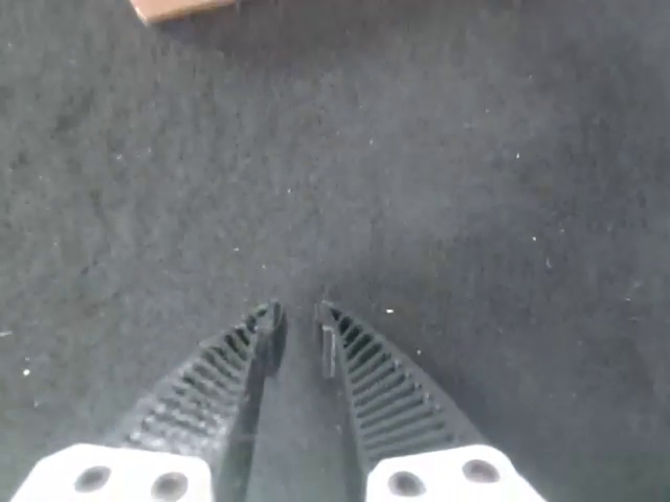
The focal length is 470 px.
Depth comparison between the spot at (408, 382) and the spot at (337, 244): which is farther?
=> The spot at (337, 244)
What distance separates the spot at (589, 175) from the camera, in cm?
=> About 16.5 cm
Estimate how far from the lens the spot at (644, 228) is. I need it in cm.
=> About 16.4 cm
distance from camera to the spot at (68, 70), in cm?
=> About 15.9 cm
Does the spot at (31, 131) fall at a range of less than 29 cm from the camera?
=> Yes
